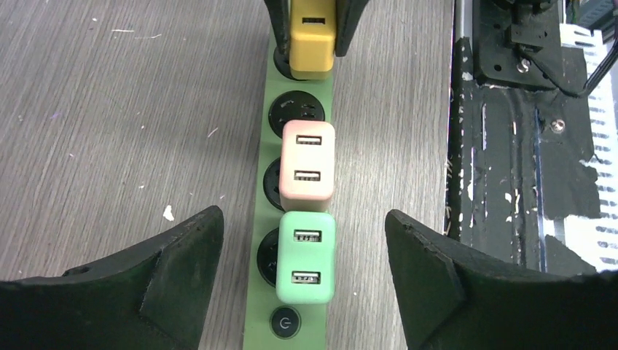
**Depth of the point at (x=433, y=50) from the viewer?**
Estimated at 26.1 cm.

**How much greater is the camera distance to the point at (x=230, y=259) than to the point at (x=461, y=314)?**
Looks like 13.3 cm.

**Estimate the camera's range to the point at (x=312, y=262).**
13.7 cm from the camera.

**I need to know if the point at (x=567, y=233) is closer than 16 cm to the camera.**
Nope

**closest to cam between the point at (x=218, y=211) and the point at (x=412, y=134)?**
The point at (x=218, y=211) is closer to the camera.

